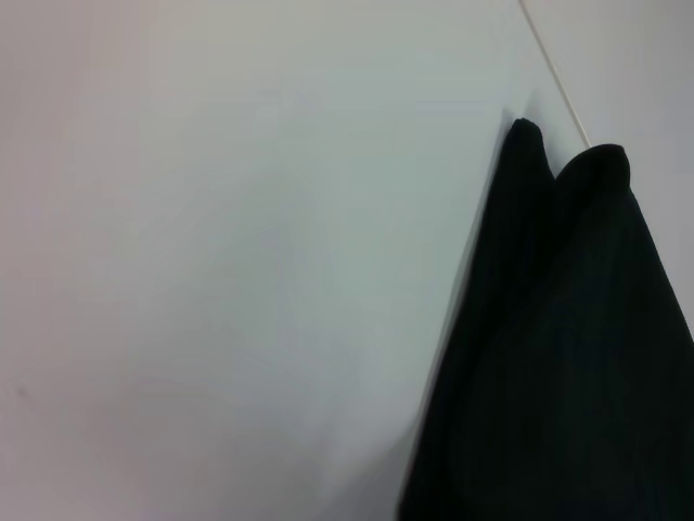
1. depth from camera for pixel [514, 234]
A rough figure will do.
26 cm
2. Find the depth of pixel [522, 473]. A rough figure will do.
23 cm
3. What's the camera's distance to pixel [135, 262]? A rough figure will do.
14 cm
